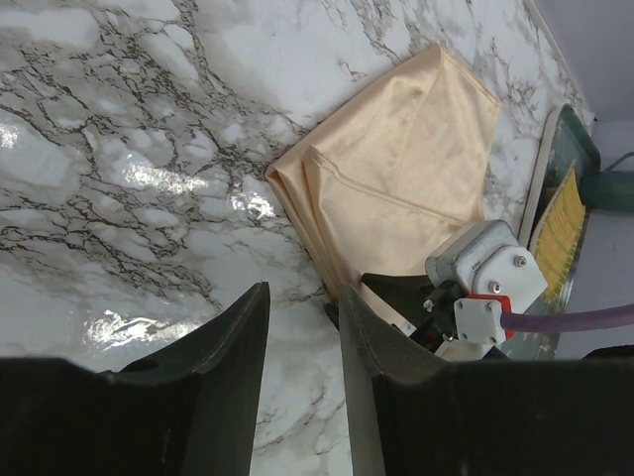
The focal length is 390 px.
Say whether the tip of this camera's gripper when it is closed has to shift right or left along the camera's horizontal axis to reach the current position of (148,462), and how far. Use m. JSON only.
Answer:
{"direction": "left", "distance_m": 0.017}

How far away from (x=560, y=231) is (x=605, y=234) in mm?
212

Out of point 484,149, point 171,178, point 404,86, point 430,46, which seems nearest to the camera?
point 171,178

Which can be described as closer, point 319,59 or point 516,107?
point 319,59

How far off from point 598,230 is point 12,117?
934 mm

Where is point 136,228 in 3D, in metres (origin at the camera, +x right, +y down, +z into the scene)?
(-0.106, -0.008, 0.223)

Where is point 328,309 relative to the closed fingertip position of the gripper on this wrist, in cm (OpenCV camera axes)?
(1.4, 4.0, 18.8)

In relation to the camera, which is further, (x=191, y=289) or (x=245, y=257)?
(x=245, y=257)

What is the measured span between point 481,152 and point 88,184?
0.426 m

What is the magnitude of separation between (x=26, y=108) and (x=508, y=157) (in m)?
0.532

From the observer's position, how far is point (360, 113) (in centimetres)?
30.7

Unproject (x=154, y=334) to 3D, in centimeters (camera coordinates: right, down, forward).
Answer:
(-10.3, 5.7, 24.0)

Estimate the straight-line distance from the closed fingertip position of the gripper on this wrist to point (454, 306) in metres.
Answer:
0.078

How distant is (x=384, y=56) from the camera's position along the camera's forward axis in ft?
1.097

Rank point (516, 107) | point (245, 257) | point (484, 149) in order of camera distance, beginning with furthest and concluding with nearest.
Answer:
point (516, 107), point (484, 149), point (245, 257)

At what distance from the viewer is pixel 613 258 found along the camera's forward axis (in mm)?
757

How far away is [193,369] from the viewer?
0.227ft

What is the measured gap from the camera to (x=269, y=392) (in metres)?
0.312

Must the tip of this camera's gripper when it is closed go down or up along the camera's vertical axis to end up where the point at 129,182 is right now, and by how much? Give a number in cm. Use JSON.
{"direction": "up", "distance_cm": 5.2}

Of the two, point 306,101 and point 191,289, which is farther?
point 306,101

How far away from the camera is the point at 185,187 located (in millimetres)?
238

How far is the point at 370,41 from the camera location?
1.051ft

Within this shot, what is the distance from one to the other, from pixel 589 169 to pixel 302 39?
0.729 metres

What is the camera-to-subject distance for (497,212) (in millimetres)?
537

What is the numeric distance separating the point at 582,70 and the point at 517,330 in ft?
2.262

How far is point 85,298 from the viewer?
21.1cm

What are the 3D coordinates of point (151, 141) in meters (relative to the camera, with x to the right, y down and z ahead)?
(-0.096, -0.058, 0.220)
